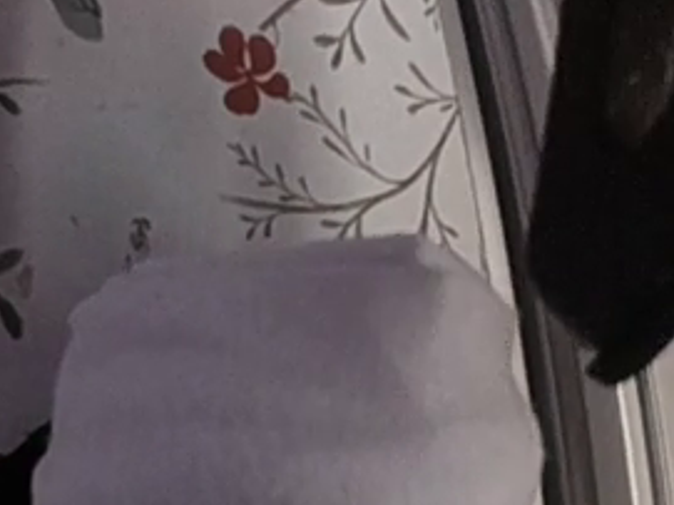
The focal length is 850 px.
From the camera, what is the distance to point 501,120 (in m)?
0.210

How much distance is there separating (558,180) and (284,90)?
0.305 ft

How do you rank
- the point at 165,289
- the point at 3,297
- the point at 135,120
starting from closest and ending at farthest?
the point at 165,289
the point at 3,297
the point at 135,120

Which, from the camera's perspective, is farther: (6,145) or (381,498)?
(6,145)

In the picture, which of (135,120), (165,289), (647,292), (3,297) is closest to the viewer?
(647,292)

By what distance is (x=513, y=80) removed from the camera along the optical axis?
0.726 ft

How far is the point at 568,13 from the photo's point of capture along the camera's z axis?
0.073m

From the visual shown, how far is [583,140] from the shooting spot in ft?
0.231

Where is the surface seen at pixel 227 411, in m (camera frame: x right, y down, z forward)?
(-0.010, 0.014, 0.074)

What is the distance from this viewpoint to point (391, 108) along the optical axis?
6.91 inches

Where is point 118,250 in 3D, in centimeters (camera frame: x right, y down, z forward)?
(-3.3, -0.1, 12.5)

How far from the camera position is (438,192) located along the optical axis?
17.6cm

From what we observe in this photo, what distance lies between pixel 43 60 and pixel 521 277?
4.99 inches

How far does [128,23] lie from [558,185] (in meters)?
0.094

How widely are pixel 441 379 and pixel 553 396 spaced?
0.138 m

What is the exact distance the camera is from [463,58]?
0.654 feet

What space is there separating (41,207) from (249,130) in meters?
0.044

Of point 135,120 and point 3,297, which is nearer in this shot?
point 3,297

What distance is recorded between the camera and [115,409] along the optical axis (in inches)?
3.13

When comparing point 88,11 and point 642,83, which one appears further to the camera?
point 88,11

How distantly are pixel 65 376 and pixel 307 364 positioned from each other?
0.029m

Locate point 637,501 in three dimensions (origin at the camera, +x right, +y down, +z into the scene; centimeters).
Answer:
(7.3, 5.8, 18.9)

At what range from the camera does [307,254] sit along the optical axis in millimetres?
83
